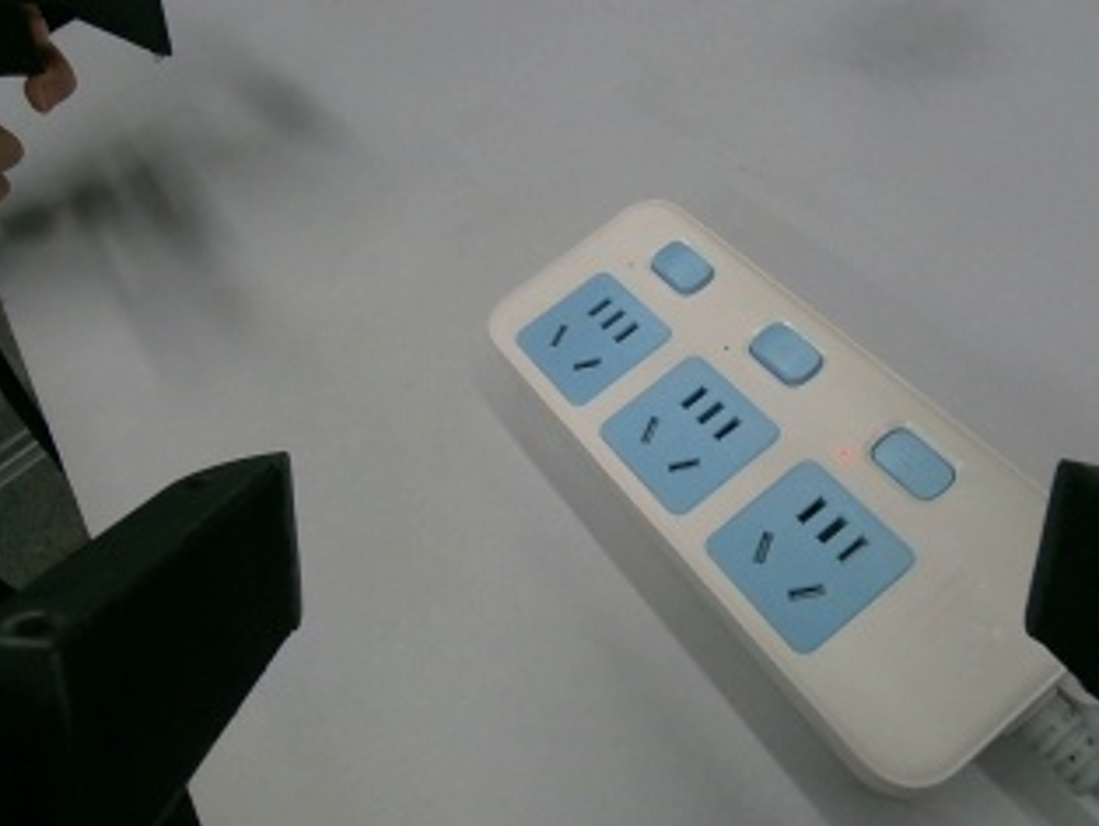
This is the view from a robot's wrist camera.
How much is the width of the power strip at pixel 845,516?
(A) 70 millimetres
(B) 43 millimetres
(A)
